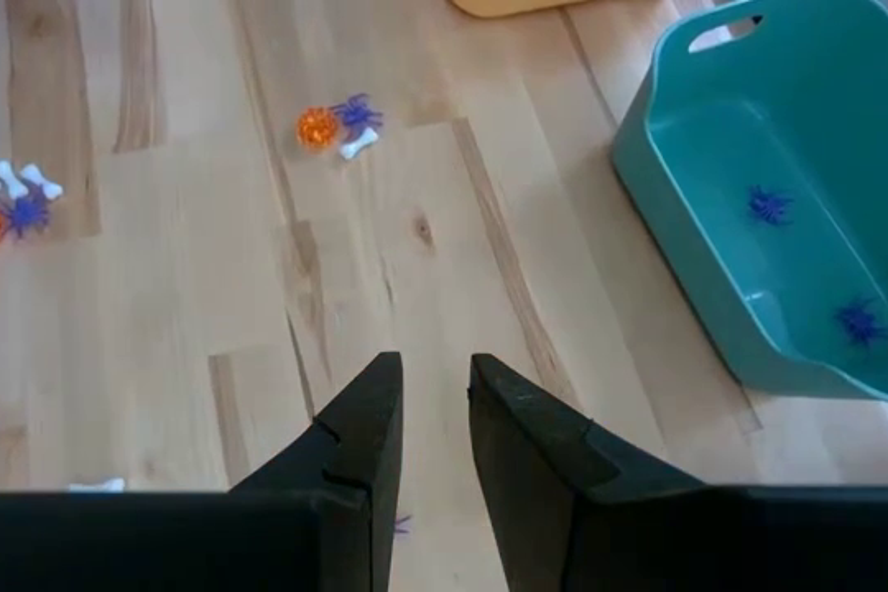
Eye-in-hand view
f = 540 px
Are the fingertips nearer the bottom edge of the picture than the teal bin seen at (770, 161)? yes
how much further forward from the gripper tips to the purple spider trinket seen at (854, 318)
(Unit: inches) 7.2 in
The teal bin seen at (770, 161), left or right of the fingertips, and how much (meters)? right: 0.225 m
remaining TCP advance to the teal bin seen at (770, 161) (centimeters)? 24.4 cm
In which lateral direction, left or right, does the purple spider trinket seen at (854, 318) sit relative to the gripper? right
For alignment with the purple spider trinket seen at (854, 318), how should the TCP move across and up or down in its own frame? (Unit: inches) right: 10.0 in and down: 2.5 in
